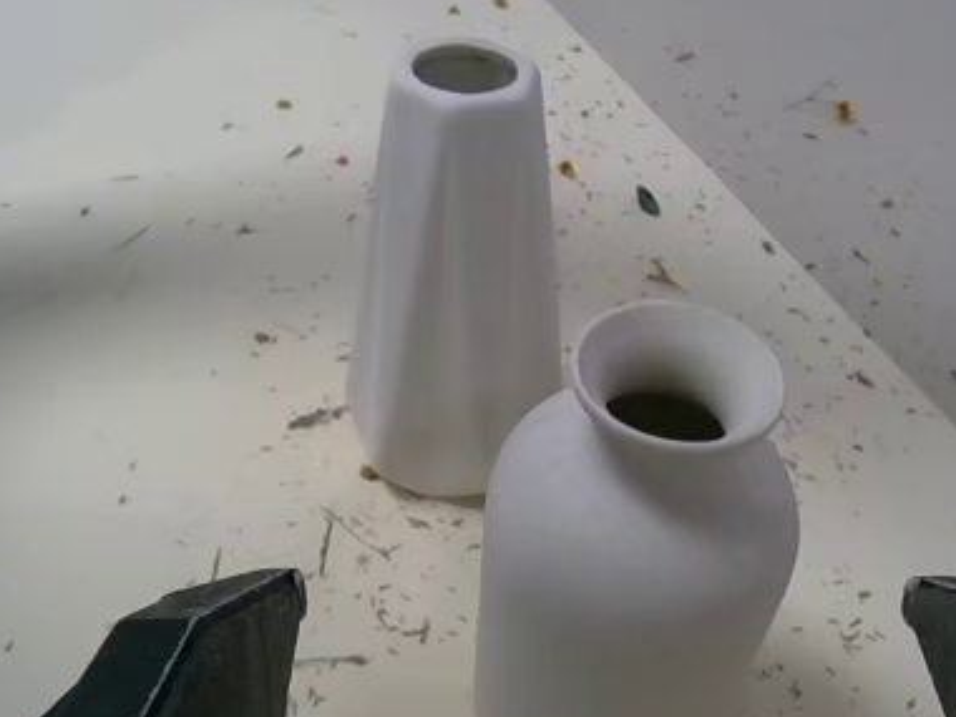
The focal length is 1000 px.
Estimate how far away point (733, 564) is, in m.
0.21
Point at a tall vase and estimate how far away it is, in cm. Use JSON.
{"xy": [637, 504], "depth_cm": 20.6}
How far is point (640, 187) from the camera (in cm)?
51.1
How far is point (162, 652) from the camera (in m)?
0.07
